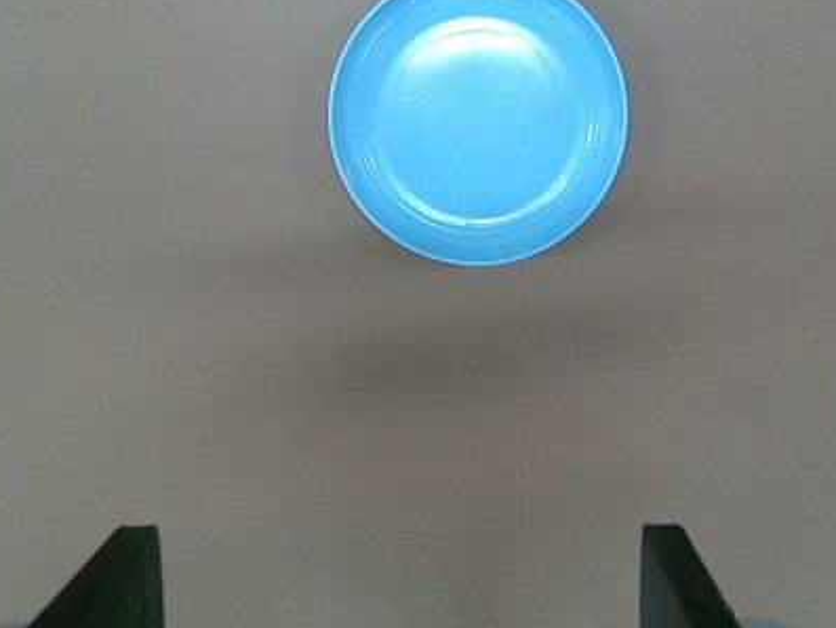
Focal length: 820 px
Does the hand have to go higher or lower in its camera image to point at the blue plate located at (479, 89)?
To be aimed dead at the blue plate, I should move in my camera view up.
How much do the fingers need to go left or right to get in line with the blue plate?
The off-center distance of the blue plate from the gripper centerline is 1.0 in to the right.
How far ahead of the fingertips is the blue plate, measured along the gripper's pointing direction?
Looking down the gripper's axis, the fingertips are behind the blue plate by 15.8 in.
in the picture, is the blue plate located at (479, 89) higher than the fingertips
Yes.
